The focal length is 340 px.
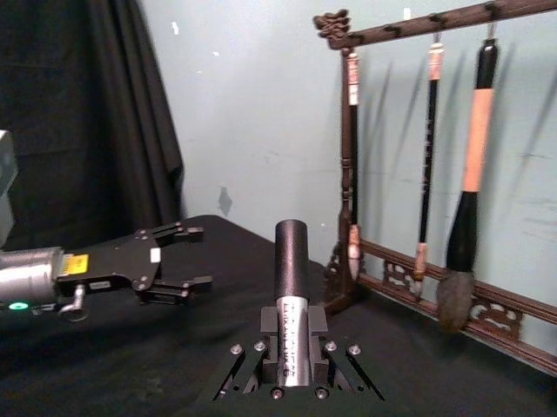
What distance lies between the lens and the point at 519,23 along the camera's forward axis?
0.286 metres

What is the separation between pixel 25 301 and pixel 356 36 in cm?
41.2

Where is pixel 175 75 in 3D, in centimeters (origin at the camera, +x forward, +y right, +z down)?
(87.4, -25.9, -34.3)

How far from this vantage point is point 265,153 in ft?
2.143

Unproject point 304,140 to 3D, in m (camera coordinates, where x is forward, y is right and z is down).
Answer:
(0.556, 0.045, -0.111)

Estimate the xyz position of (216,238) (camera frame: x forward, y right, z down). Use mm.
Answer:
(738, -129, 64)

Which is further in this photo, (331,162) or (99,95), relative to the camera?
(99,95)

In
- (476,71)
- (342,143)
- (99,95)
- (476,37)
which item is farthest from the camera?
(99,95)

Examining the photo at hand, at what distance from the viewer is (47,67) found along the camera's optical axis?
80.2cm

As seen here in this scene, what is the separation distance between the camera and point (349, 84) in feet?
1.143

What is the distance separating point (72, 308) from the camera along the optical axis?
31.9 centimetres

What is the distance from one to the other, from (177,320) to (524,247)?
418 mm

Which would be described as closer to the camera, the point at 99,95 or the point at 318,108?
the point at 318,108

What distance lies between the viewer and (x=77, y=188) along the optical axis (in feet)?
2.907

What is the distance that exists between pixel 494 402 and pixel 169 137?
901 millimetres

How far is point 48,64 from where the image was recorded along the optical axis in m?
0.802

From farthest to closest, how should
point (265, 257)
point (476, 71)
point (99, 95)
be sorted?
point (99, 95)
point (265, 257)
point (476, 71)

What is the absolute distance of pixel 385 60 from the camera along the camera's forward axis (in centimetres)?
39.7

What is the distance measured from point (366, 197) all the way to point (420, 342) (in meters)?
0.193

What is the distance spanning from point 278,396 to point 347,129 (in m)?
0.313

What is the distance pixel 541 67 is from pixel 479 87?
7.4cm

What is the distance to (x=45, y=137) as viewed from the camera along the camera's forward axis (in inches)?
32.26
